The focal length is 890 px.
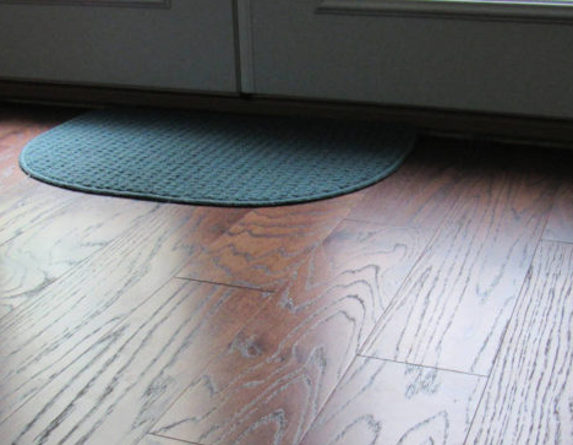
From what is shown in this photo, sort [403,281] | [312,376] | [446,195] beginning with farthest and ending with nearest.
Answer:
[446,195], [403,281], [312,376]

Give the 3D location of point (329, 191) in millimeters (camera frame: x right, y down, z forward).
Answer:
(79, -55, 1632)

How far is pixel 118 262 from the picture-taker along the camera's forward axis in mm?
1382

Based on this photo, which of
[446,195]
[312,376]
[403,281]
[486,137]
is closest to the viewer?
[312,376]

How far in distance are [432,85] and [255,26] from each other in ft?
1.37

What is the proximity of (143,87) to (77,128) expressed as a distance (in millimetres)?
207

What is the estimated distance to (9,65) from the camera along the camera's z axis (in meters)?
2.26

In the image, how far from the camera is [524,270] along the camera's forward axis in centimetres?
133

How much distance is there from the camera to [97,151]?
1881 millimetres

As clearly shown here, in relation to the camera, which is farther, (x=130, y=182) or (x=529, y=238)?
(x=130, y=182)

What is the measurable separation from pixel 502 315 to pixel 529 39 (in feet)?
2.66

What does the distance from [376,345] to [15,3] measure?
149 cm

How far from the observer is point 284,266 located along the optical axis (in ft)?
4.47

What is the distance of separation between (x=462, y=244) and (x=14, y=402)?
737 mm

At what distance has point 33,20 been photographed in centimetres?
220

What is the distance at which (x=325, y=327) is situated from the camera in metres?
1.18

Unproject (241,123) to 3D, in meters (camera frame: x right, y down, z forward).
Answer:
(-0.10, -0.22, 2.03)

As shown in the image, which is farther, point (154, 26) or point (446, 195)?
point (154, 26)

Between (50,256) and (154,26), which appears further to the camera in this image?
(154,26)

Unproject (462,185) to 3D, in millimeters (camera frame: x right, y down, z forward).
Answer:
(329, -68, 1675)

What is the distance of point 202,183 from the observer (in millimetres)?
1695

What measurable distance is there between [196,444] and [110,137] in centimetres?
114

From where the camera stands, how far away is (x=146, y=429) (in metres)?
0.97
